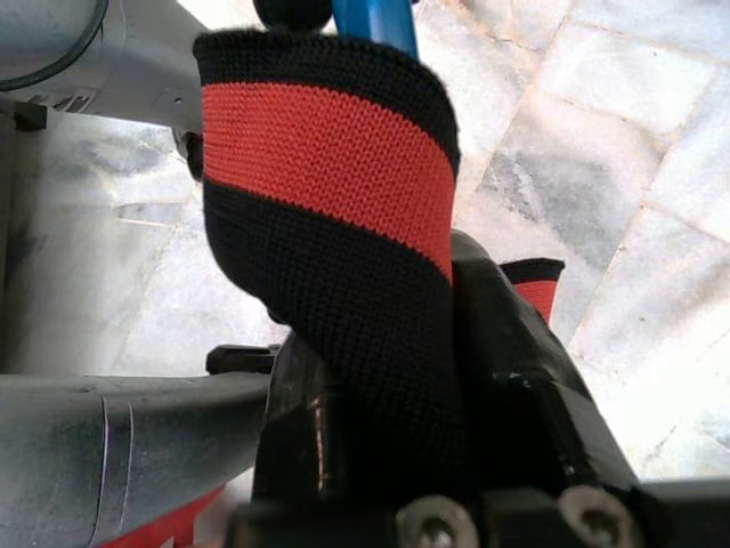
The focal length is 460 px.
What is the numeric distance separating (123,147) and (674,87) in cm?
100.2

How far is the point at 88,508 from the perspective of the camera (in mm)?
224

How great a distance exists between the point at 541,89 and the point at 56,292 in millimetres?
966

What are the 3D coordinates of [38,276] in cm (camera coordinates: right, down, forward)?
(-62.6, 1.5, 88.1)

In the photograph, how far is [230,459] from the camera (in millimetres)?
313

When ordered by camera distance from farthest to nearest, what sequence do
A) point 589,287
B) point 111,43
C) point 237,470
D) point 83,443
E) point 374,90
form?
point 589,287, point 237,470, point 111,43, point 83,443, point 374,90

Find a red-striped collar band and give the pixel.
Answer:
(332,137)

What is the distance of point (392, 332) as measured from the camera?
5.7cm

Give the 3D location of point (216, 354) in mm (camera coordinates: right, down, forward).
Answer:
(-141, 82, 439)

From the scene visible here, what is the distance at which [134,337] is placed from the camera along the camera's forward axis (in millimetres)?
832

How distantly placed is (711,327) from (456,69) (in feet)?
1.96

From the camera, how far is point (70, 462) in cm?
21.7

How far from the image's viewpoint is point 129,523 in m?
0.25

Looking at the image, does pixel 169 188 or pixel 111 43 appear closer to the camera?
pixel 111 43

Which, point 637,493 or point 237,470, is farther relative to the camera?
point 237,470

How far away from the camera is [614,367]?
0.72 meters

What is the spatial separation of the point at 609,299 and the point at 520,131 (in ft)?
1.04

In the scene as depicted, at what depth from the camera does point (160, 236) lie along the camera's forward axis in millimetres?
851
